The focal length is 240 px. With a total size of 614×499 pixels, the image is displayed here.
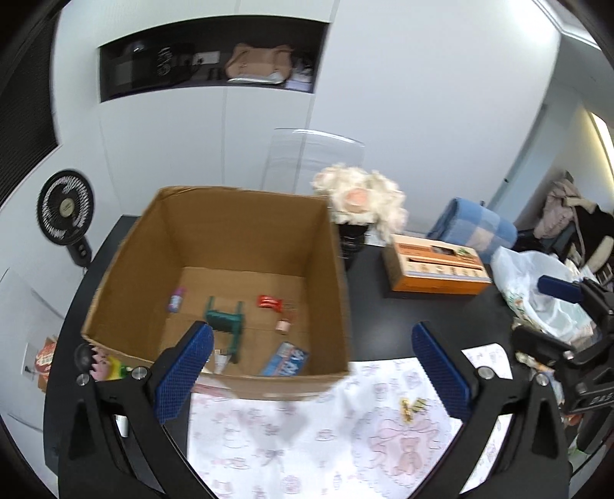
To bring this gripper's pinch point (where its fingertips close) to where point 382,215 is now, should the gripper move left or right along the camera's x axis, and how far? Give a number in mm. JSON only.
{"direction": "right", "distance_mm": 128}

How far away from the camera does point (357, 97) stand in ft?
3.064

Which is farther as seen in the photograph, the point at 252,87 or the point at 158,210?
the point at 252,87

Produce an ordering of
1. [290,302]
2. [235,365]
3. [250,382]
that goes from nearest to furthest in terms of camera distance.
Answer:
[250,382] < [235,365] < [290,302]

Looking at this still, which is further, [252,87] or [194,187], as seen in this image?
[252,87]

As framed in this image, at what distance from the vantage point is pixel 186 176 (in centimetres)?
118.9

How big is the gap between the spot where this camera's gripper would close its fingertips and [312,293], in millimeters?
299

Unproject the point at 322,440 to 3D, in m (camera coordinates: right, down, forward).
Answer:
(0.017, 0.317, 0.307)

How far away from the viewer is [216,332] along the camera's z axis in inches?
15.48

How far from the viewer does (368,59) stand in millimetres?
783

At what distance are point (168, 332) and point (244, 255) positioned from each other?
21.7 centimetres

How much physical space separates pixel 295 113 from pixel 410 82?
1.977ft

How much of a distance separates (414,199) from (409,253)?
100.1 cm

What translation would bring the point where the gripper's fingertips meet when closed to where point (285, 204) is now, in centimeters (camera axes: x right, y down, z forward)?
(-4.3, -11.3, 24.0)

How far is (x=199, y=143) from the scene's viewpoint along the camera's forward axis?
1050 millimetres

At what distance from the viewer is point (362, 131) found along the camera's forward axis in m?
1.072

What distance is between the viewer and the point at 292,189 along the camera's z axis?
1.318 metres

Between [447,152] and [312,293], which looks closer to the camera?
[312,293]

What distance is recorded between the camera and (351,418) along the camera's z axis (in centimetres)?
34.1

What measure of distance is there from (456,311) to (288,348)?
0.473 m

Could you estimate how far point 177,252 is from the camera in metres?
0.428

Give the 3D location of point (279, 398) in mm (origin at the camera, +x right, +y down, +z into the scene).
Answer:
(-52, 222, 311)

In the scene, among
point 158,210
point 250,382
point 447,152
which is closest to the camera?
point 250,382

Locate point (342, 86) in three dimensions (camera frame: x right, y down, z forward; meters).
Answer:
(0.137, -0.778, 0.891)

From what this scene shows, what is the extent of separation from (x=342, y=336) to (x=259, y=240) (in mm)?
258

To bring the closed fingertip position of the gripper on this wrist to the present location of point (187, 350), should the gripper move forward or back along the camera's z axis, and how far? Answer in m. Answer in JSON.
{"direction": "back", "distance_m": 0.049}

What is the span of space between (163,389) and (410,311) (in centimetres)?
55.3
